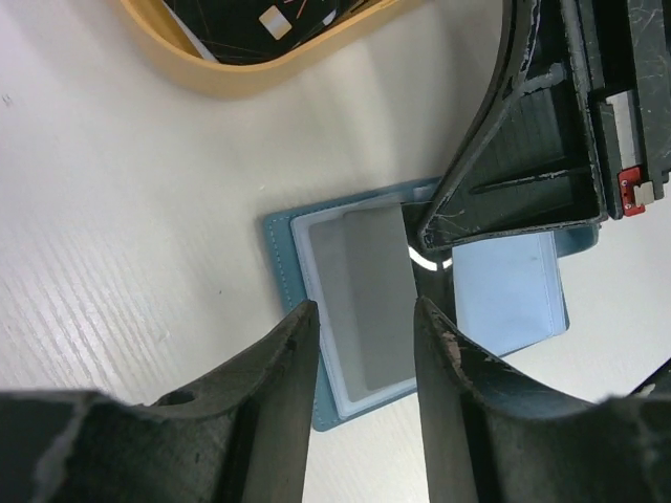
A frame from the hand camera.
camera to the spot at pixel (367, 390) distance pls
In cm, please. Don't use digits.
twenty-two centimetres
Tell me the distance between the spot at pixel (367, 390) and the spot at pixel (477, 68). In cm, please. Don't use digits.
eighteen centimetres
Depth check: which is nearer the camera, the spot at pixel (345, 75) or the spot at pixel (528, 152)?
the spot at pixel (528, 152)
